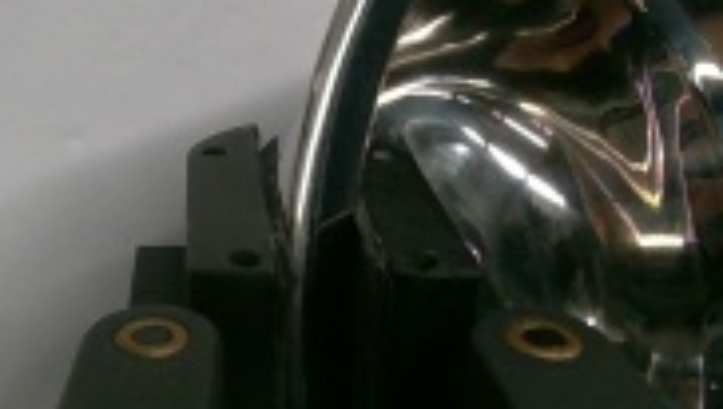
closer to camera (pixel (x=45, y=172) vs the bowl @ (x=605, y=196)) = Pixel (x=45, y=172).
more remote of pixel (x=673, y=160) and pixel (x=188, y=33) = Pixel (x=673, y=160).
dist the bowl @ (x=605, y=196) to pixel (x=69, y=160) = 10.8 centimetres.
